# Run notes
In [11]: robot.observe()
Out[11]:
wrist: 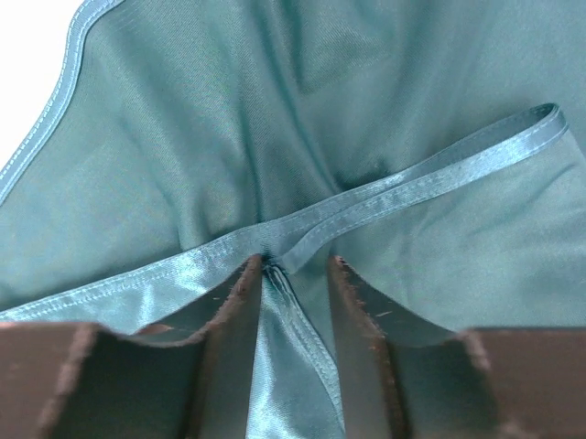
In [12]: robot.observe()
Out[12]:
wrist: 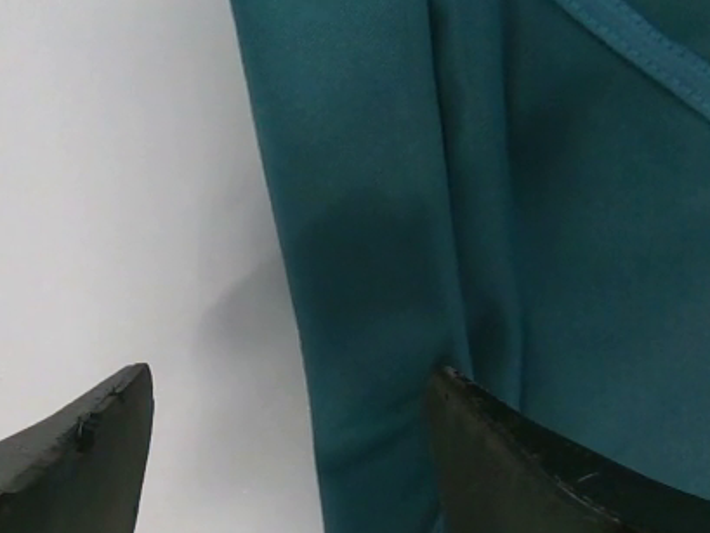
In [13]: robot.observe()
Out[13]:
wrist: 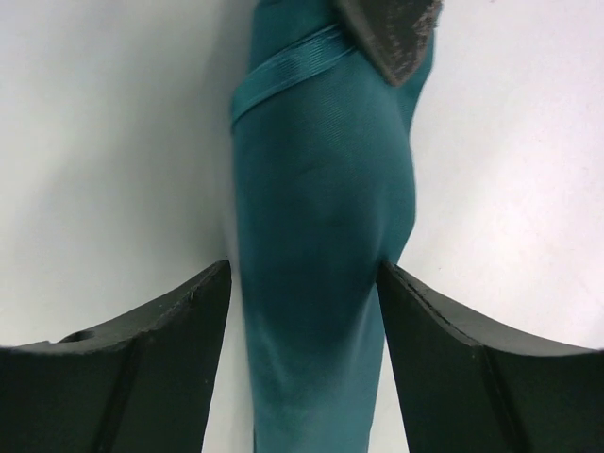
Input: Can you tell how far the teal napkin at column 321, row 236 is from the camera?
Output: The teal napkin at column 321, row 236 is at a depth of 13.3 cm.
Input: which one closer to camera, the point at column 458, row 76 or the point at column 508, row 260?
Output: Of the two, the point at column 458, row 76 and the point at column 508, row 260, the one nearest the camera is the point at column 458, row 76.
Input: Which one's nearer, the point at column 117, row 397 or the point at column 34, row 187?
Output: In this photo, of the point at column 117, row 397 and the point at column 34, row 187, the one closer to the camera is the point at column 117, row 397.
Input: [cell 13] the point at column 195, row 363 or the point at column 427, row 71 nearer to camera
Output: Between the point at column 427, row 71 and the point at column 195, row 363, the nearer to the camera turns out to be the point at column 195, row 363.
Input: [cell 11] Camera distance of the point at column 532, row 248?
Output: The estimated depth of the point at column 532, row 248 from the camera is 16.4 cm.
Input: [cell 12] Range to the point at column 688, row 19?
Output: Along the camera's viewing axis, the point at column 688, row 19 is 15.4 cm out.
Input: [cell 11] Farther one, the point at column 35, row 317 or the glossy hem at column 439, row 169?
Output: In terms of distance to the camera, between the point at column 35, row 317 and the glossy hem at column 439, row 169 the larger belongs to the point at column 35, row 317.
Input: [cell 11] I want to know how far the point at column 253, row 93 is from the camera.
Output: The distance between the camera and the point at column 253, row 93 comes out to 16.0 cm.
